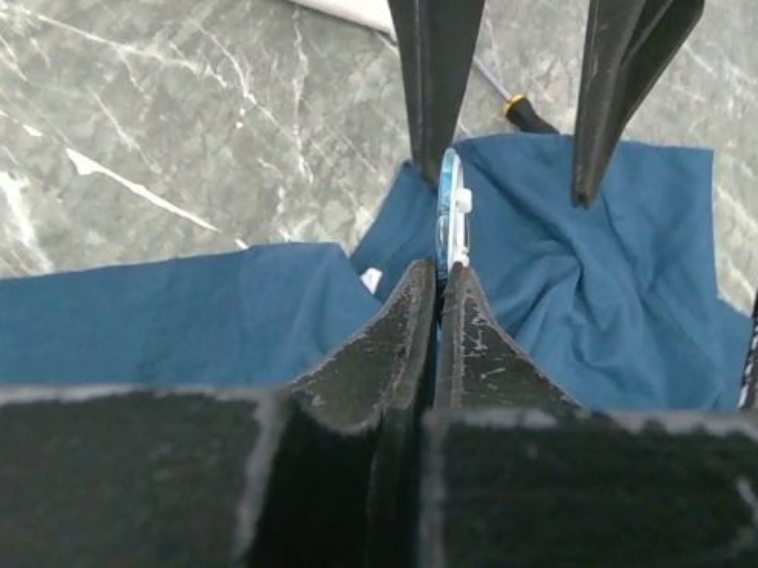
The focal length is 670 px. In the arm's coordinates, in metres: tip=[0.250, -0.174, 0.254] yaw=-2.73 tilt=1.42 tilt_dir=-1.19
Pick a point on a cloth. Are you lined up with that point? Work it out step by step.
Cloth: at (598, 275)
Spot straight below the gripper: (375, 456)
Gap right in the image ≈ 0.126 m
Gap up in the image ≈ 0.109 m
Image right, in the arm's axes = (cos(yaw), sin(yaw)) = (cos(-2.73), sin(-2.73)) = (-0.916, -0.400)
Image up, in the arm's axes = (-sin(yaw), cos(yaw)) = (0.400, -0.916)
Move = gap right × image right + gap up × image up = 0.126 × (-0.916, -0.400) + 0.109 × (0.400, -0.916) = (-0.072, -0.150) m
Goal = tip + move = (0.250, -0.174) + (-0.072, -0.150) = (0.178, -0.324) m
Distance to move = √((-0.072)² + (-0.150)²) = 0.166 m
Lined up (within 0.02 m)? 0.166 ≥ 0.02, so no
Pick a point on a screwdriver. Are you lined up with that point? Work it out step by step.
Screwdriver: at (519, 113)
Spot straight below the gripper: (375, 456)
Gap right in the image ≈ 0.080 m
Gap up in the image ≈ 0.228 m
Image right, in the arm's axes = (cos(yaw), sin(yaw)) = (cos(-2.73), sin(-2.73)) = (-0.916, -0.400)
Image up, in the arm's axes = (-sin(yaw), cos(yaw)) = (0.400, -0.916)
Move = gap right × image right + gap up × image up = 0.080 × (-0.916, -0.400) + 0.228 × (0.400, -0.916) = (0.018, -0.241) m
Goal = tip + move = (0.250, -0.174) + (0.018, -0.241) = (0.268, -0.415) m
Distance to move = √(0.018² + (-0.241)²) = 0.242 m
Lined up (within 0.02 m)? 0.242 ≥ 0.02, so no
